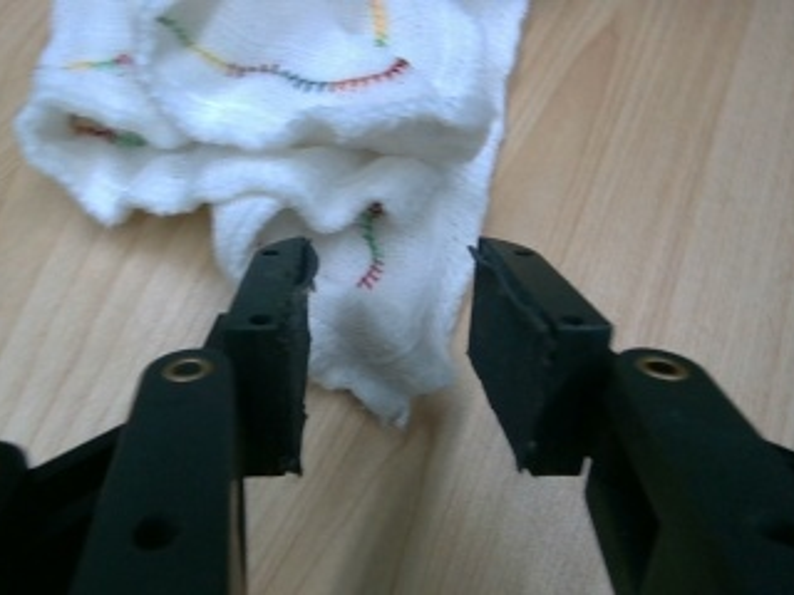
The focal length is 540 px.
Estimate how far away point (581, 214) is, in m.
0.146
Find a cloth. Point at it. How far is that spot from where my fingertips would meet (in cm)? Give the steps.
Where the fingertips would meet: pixel (378, 274), depth ≈ 10.8 cm
Cloth: pixel (298, 112), depth ≈ 12.7 cm
Forward = object depth - fingertip depth = 12.7 - 10.8 = 1.9 cm
Right of the fingertips ≈ -1.8 cm
Down from the fingertips ≈ -3.9 cm
Straight-line distance = √(forward² + right² + down²) = √(1.9² + (-1.8)² + (-3.9)²) = 4.7 cm
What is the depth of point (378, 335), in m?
0.122
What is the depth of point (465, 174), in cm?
14.3
